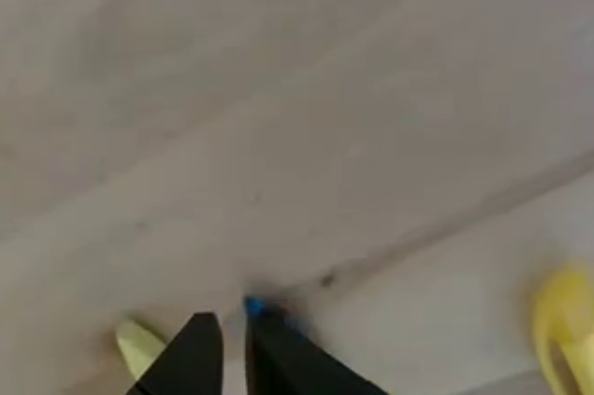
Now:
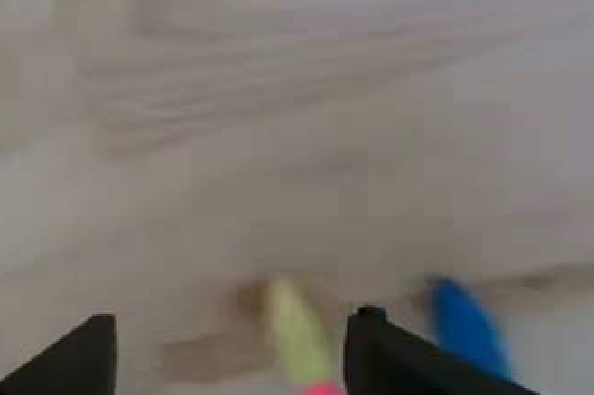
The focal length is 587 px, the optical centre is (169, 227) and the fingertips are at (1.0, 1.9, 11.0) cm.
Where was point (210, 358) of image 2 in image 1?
[99, 391]
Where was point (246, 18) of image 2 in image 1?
[26, 123]
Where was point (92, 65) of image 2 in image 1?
out of view
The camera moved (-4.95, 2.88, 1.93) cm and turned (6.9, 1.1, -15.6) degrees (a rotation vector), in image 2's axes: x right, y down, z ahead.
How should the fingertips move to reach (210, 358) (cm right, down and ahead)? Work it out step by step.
Match in image 1: (99, 391)
Lens distortion: small
Corrected for the turn = (99, 391) rotated by (-6.9, -1.1, 15.6) degrees = (31, 442)
Disparity in x = 31 - 210 = -179 px
Pixels from centre = 31 - 169 = -138 px
Depth = (focal length · move right - pixels from centre · move ahead) / disparity = (587 · (-4.95) - (-138) · 1.93) / (-179) = (-2905.65 - (-266.34)) / (-179) = -2639.31 / (-179) = 14.7 cm
Right of the camera = (x - centre x) · depth / focal length = (210 - 169) · 14.7 / 587 = 1.0 cm
Down from the camera = (y - centre y) · depth / focal length = (358 - 227) · 14.7 / 587 = 3.3 cm
From the fingertips = (right, down, depth) - fingertips = (1.0, 3.3, 14.7) - (1.0, 1.9, 11.0) = (0.0, 1.4, 3.7) cm
Would closing now pinch that exact spot? no
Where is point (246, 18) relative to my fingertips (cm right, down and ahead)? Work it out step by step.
Match in image 1: (26, 123)
Lens distortion: small
Corrected for the turn = (26, 123) rotated by (-6.9, -1.1, 15.6) degrees = (40, 158)
Disparity in x = 40 - 246 = -206 px
Pixels from centre = 40 - 169 = -129 px
Depth = (focal length · move right - pixels from centre · move ahead) / disparity = (587 · (-4.95) - (-129) · 1.93) / (-206) = (-2905.65 - (-248.97)) / (-206) = -2656.68 / (-206) = 12.9 cm
Right of the camera = (x - centre x) · depth / focal length = (246 - 169) · 12.9 / 587 = 1.7 cm
Down from the camera = (y - centre y) · depth / focal length = (18 - 227) · 12.9 / 587 = -4.6 cm
From the fingertips = (right, down, depth) - fingertips = (1.7, -4.6, 12.9) - (1.0, 1.9, 11.0) = (0.7, -6.5, 1.9) cm
Would closing now pinch that exact spot? no
